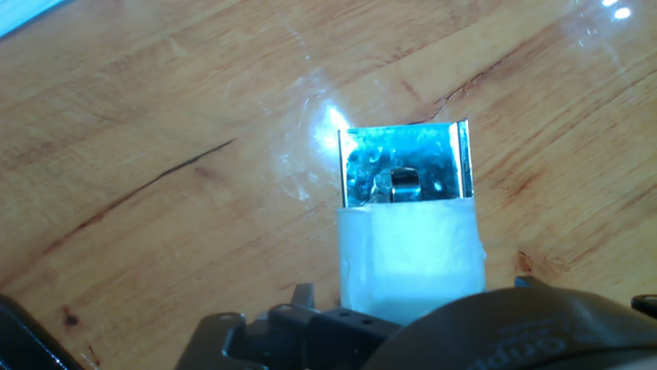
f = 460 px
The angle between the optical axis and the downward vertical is 5 degrees.
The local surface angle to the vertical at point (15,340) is 87 degrees.
